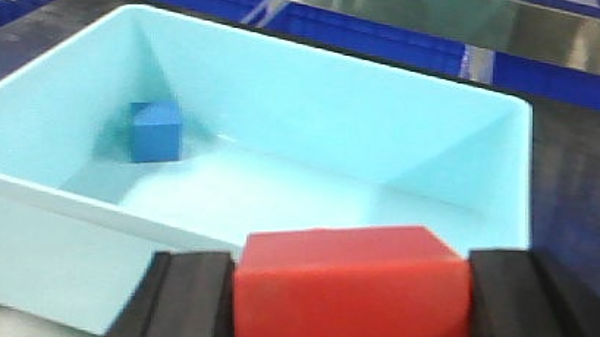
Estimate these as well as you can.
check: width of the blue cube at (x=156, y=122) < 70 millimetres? Yes
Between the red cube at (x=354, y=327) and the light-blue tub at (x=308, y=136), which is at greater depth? I'd go with the light-blue tub.
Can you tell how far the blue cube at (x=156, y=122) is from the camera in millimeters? It's 543 millimetres away.
